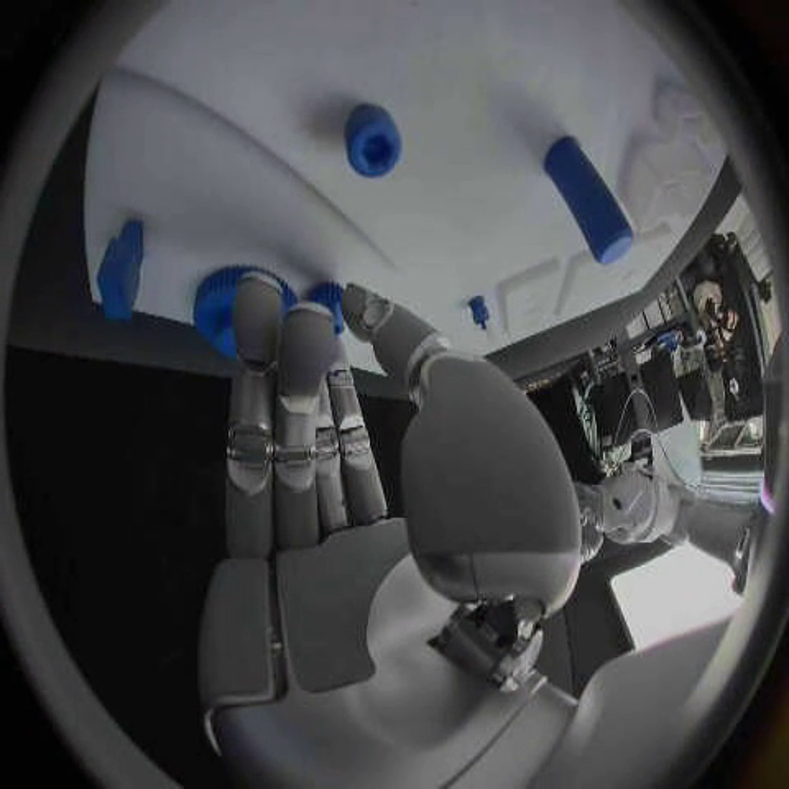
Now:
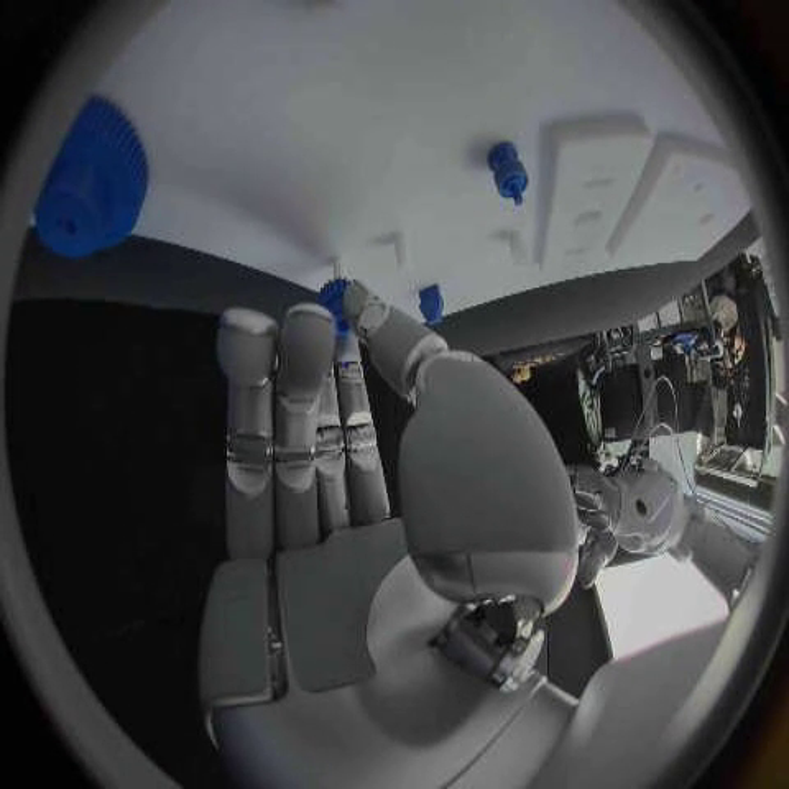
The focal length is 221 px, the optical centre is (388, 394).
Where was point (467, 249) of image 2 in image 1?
[459, 333]
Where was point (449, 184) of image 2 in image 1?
[448, 310]
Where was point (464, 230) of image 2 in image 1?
[456, 325]
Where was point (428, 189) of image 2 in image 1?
[437, 314]
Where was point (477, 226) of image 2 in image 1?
[464, 322]
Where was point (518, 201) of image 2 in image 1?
[483, 321]
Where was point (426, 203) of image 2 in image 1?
[435, 318]
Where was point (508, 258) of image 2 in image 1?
[486, 332]
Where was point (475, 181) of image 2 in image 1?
[462, 306]
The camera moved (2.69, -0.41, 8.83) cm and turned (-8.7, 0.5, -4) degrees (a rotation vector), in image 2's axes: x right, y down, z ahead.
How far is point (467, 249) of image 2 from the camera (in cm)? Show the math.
Same point in image 1: (459, 333)
Lens distortion: too large to triangulate
Depth: about 13.0 cm
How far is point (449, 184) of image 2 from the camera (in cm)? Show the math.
Same point in image 1: (448, 310)
Lens distortion: too large to triangulate
Depth: about 8.2 cm
